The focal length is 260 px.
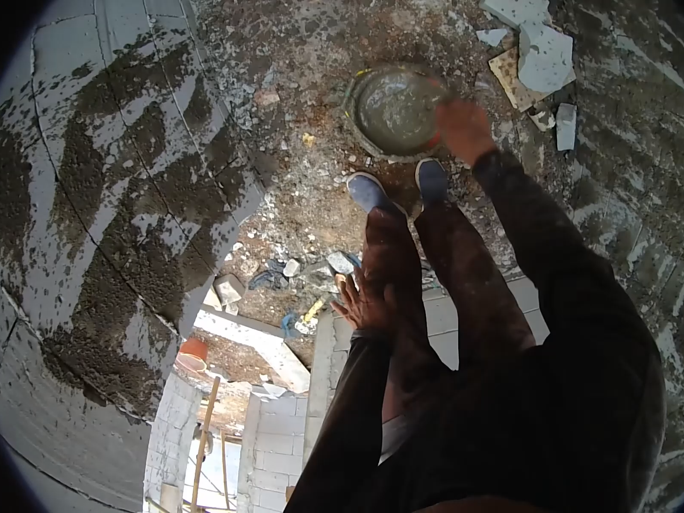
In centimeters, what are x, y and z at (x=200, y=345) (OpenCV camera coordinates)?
(-102.9, 62.9, 161.4)

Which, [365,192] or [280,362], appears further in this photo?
[280,362]

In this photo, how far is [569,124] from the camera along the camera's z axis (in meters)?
0.51

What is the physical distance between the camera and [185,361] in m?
1.57

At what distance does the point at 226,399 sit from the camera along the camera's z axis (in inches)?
98.36

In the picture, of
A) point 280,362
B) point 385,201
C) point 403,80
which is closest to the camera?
point 403,80

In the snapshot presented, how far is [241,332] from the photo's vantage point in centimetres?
141.4

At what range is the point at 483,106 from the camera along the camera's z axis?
684mm

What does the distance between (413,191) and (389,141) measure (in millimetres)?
284

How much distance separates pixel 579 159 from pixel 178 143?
4.539 ft

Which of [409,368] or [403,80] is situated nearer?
[409,368]

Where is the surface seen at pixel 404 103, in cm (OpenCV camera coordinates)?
(16.3, -41.7, 61.3)

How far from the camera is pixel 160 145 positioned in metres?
0.47

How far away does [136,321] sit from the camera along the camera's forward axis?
0.36 meters

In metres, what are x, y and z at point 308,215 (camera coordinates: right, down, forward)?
(-0.134, -0.166, 1.047)

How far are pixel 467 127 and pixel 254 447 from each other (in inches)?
102.18

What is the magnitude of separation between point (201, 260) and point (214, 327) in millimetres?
1031

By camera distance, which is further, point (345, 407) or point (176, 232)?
point (176, 232)

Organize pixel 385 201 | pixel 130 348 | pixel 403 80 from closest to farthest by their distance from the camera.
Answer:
pixel 130 348 → pixel 403 80 → pixel 385 201

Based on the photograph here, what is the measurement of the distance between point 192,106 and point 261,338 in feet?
4.15

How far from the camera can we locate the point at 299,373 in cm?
171.9

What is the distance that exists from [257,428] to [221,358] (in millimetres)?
820

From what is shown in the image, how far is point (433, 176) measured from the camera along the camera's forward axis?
2.759 feet
